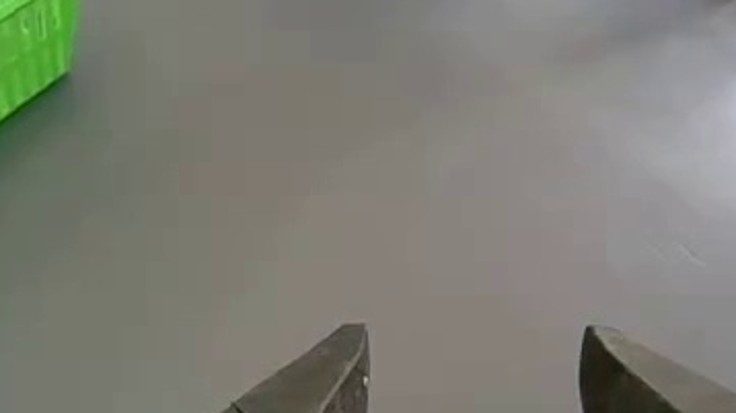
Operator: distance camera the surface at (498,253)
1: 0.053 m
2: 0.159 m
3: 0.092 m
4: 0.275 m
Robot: 4
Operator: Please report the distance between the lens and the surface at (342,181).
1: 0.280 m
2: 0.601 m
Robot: 1
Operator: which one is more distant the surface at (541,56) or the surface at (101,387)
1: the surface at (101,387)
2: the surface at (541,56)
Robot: 2
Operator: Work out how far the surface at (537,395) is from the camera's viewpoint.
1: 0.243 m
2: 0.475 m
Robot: 1
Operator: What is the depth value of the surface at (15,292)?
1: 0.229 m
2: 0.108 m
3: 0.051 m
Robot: 1
